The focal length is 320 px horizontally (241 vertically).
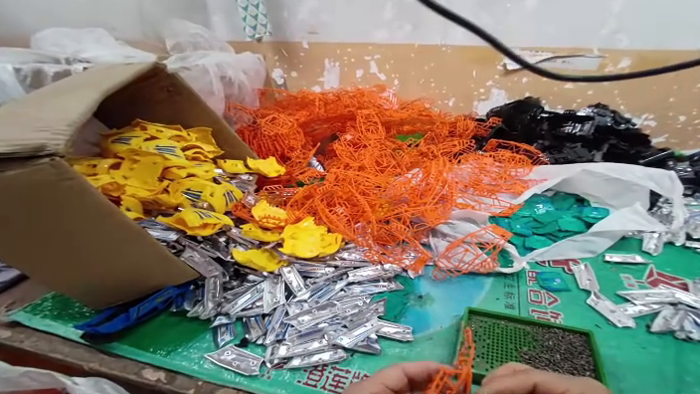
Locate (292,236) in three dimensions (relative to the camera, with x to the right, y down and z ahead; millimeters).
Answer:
(-78, 74, 455)

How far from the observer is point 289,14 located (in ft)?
2.827

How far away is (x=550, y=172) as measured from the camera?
0.550 meters

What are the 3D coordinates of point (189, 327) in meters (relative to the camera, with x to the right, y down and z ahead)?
(-0.187, 0.206, 0.392)

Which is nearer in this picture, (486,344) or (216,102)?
(486,344)

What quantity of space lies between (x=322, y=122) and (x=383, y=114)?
0.146m

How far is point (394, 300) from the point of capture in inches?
15.29

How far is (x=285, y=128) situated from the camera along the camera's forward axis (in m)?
0.658

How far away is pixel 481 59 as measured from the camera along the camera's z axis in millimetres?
770

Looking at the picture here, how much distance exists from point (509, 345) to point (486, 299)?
0.082 meters

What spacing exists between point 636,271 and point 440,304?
30.6 cm

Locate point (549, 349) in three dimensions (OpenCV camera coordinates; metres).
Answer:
(0.210, 0.213, 0.295)

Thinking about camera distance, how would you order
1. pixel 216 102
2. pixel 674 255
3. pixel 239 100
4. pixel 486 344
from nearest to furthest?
pixel 486 344 < pixel 674 255 < pixel 216 102 < pixel 239 100

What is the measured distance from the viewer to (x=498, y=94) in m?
0.807

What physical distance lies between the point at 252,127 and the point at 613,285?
755 mm

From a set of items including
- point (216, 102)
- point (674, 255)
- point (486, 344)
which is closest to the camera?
point (486, 344)

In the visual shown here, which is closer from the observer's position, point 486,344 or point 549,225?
point 486,344

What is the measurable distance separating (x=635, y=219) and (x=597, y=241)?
0.219 ft

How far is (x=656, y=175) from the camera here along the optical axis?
416 millimetres

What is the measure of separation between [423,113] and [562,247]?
531mm

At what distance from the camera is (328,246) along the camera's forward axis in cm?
44.5

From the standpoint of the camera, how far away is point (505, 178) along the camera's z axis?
1.814 ft

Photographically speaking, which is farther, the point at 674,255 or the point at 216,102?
the point at 216,102
